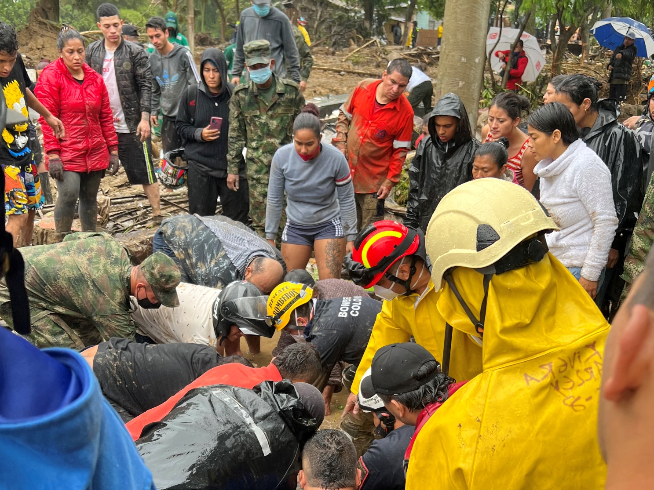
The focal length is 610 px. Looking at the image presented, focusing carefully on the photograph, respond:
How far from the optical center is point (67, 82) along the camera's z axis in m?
5.51

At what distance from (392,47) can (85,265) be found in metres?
19.7

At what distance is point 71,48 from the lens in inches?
210

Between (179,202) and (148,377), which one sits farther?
(179,202)

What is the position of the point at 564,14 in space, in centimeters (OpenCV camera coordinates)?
(461, -448, 1181)

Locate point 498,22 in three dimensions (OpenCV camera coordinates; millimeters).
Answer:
(4189, -5433, 14811)

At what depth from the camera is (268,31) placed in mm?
7100

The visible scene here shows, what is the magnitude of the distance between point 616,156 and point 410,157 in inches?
156

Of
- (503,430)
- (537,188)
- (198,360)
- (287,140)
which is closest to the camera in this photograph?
(503,430)

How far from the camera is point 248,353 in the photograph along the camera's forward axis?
16.3 feet

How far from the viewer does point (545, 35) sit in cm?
2391

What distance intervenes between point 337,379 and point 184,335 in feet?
3.79

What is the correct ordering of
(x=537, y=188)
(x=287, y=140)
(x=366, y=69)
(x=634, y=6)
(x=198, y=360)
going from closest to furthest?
(x=198, y=360) → (x=537, y=188) → (x=287, y=140) → (x=634, y=6) → (x=366, y=69)

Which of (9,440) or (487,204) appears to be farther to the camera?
(487,204)

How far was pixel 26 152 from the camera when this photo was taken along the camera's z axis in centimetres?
510

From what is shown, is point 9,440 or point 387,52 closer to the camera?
point 9,440

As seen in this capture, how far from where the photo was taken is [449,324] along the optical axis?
2223 mm

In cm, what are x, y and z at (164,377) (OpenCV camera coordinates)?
(-94, 76, 348)

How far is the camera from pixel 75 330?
4.28 meters

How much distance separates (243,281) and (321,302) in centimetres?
70

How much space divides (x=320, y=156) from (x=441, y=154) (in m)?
1.02

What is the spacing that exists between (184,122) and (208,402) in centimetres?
433

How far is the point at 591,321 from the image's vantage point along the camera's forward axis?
194cm
